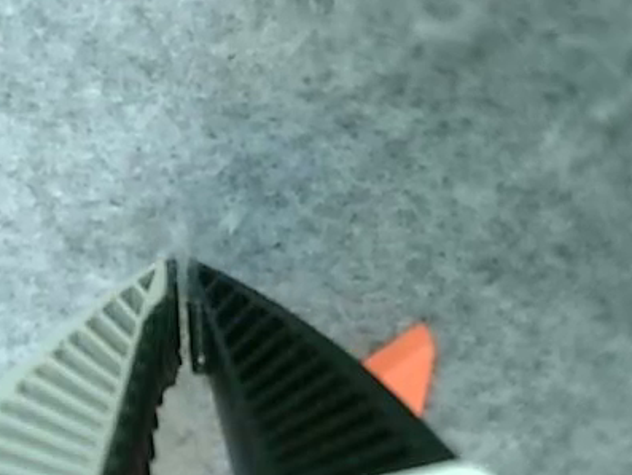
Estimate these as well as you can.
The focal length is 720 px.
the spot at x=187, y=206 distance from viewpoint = 12.0 cm.
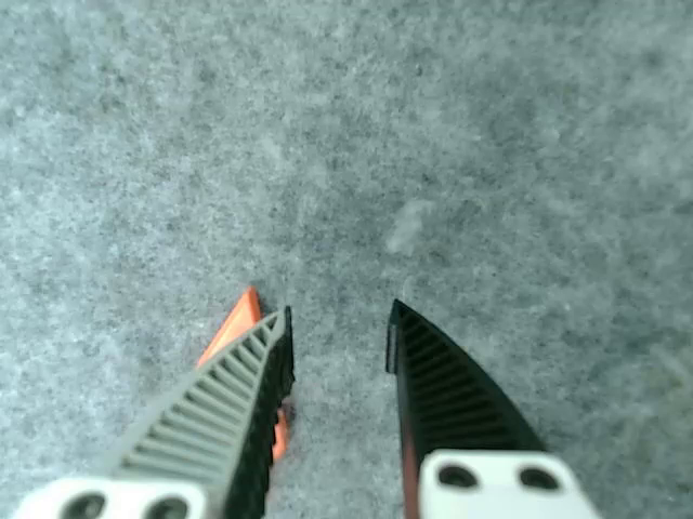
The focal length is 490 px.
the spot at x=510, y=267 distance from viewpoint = 13.7 cm.
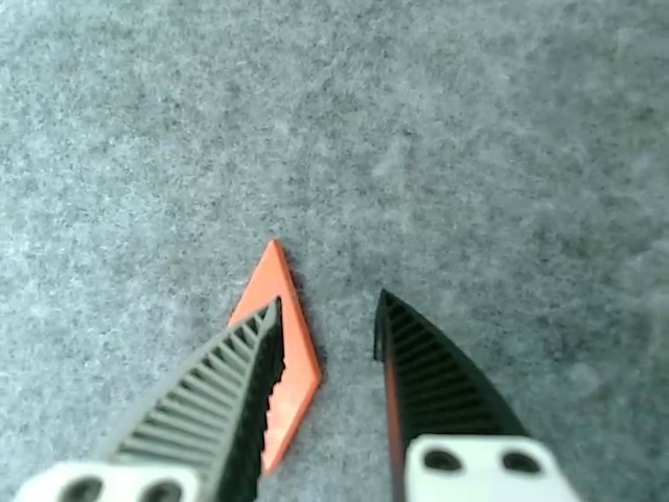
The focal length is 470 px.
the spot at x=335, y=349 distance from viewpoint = 15.6 cm.
